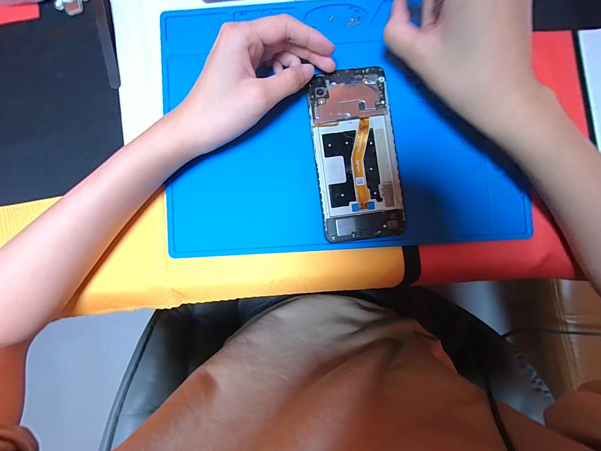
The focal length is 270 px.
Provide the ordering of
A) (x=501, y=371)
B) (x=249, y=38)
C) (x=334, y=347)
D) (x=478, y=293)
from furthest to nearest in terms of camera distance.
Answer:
(x=478, y=293) > (x=501, y=371) > (x=334, y=347) > (x=249, y=38)

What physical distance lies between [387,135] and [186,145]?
169 mm

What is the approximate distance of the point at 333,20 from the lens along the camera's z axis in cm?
24.7

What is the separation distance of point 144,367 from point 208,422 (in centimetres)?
23.5

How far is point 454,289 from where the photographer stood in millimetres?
945

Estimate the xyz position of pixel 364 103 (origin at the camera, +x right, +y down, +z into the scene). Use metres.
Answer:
(0.057, -0.107, 0.235)

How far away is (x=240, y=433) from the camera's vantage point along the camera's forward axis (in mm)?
245

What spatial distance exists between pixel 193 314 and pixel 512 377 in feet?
1.872

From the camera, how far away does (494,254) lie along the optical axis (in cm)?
23.6

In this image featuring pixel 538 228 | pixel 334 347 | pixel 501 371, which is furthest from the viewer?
pixel 501 371

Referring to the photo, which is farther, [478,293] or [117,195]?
[478,293]

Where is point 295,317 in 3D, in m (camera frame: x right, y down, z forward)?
(-0.007, 0.134, 0.391)

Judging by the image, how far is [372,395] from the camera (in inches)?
12.01

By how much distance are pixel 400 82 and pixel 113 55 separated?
26.8 cm

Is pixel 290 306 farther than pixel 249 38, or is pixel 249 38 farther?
pixel 290 306

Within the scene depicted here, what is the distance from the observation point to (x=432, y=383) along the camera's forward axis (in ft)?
1.025

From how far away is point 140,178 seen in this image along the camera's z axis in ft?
0.663

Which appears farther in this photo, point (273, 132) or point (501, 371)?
point (501, 371)

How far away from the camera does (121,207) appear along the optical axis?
214 millimetres

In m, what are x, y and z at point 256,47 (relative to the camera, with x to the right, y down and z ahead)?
(-0.032, -0.129, 0.193)

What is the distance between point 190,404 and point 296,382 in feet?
0.431

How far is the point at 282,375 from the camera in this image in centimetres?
31.9

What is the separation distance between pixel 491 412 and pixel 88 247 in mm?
392
